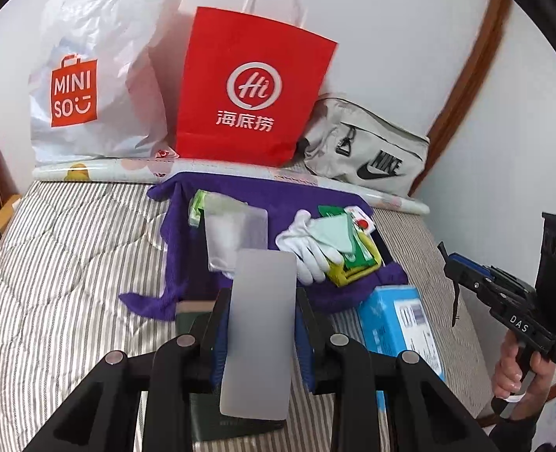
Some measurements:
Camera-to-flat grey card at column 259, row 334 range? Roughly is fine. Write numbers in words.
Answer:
ten centimetres
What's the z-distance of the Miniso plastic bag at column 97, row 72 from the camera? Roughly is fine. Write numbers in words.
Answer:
nineteen centimetres
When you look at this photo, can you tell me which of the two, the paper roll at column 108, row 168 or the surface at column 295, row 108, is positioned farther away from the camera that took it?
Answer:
the surface at column 295, row 108
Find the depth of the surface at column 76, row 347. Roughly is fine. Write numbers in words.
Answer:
sixteen centimetres
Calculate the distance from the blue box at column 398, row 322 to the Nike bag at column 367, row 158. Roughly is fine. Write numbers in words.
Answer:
thirty-three centimetres
